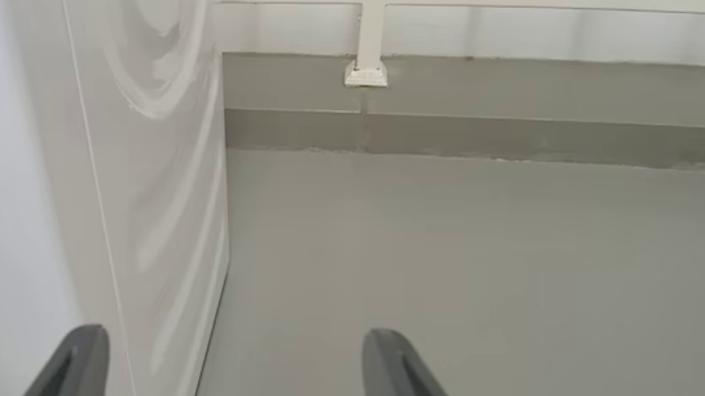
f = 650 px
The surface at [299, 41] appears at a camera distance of 43.4 in.
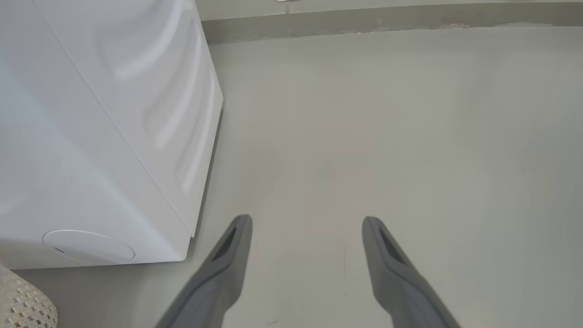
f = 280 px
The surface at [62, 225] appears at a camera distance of 12.2 in.
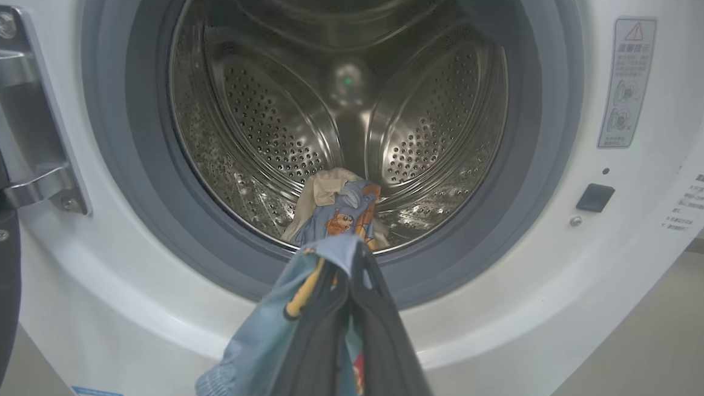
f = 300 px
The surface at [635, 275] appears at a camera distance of 9.1 in.
